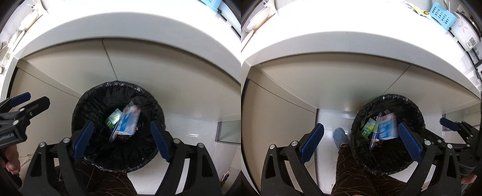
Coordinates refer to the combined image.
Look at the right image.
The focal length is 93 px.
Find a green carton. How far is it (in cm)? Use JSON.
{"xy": [368, 128], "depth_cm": 45.9}
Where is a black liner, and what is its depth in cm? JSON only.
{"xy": [414, 105], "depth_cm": 29.6}
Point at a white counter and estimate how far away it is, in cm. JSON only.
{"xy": [346, 45], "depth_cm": 10.5}
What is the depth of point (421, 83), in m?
0.217
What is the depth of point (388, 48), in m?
0.105
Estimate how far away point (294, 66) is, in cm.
16.8
